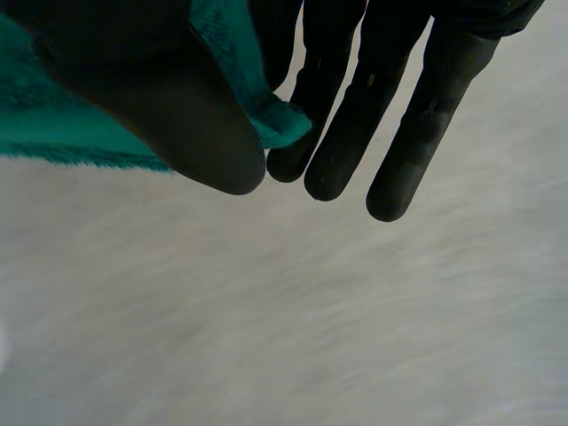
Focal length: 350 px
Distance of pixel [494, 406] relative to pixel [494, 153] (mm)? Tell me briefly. That's roughly 600 millimetres.
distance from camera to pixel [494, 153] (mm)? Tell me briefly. Depth: 661 millimetres.
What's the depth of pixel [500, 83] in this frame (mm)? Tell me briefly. It's about 629 millimetres away.
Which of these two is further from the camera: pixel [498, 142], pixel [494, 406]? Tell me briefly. My answer is pixel [494, 406].
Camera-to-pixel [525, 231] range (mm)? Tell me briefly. It's roughly 721 millimetres from the lens.
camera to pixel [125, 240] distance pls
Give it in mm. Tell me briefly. Pixel [125, 240] sits about 535 millimetres away.
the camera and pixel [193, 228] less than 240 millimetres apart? No
